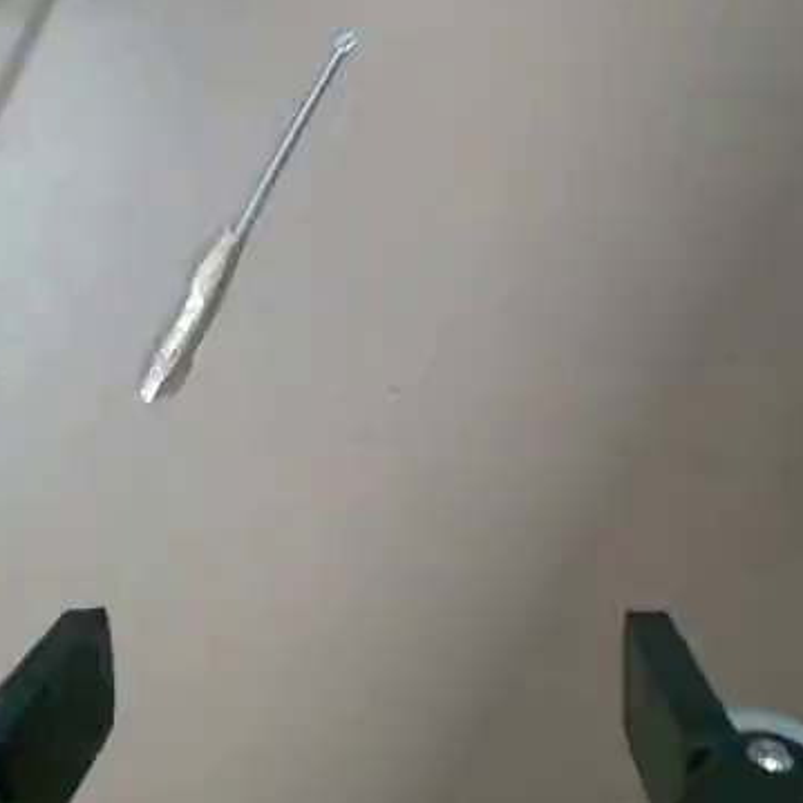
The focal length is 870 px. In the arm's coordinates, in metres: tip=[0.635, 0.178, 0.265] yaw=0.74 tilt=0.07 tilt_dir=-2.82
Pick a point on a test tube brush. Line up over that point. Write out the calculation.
Test tube brush: pixel (242, 235)
Spot straight below the gripper: (440, 385)
Gap right in the image ≈ -0.092 m
Gap up in the image ≈ 0.071 m
Image right, in the arm's axes = (cos(yaw), sin(yaw)) = (cos(0.74), sin(0.74)) = (0.738, 0.674)
Image up, in the arm's axes = (-sin(yaw), cos(yaw)) = (-0.674, 0.738)
Move = gap right * image right + gap up * image up = -0.092 * (0.738, 0.674) + 0.071 * (-0.674, 0.738) = (-0.116, -0.010) m
New position = tip + move = (0.635, 0.178) + (-0.116, -0.010) = (0.519, 0.168) m
Distance to move = sqrt((-0.116)^2 + (-0.010)^2) = 0.116 m
Lined up already (within 0.02 m)? 0.116 >= 0.02, so no
